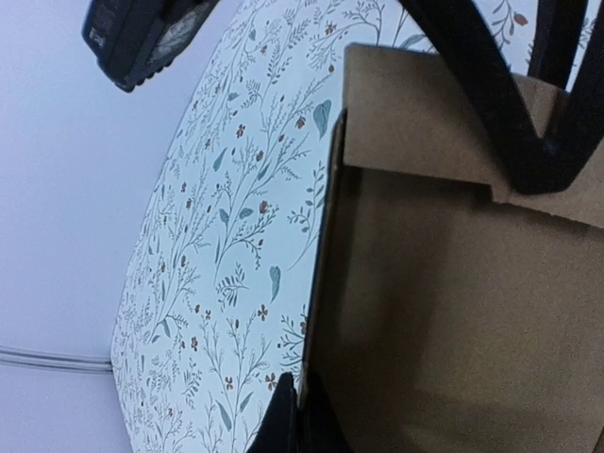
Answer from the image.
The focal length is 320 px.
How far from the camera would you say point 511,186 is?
Approximately 6.7cm.
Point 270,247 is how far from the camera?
Approximately 25.5cm.
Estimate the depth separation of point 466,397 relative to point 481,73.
Approximately 3.8cm.
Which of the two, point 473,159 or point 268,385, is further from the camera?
Point 268,385.
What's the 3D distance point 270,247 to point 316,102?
Approximately 12.3cm.
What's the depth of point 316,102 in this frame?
Approximately 24.8cm.
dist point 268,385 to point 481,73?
Approximately 23.9cm.
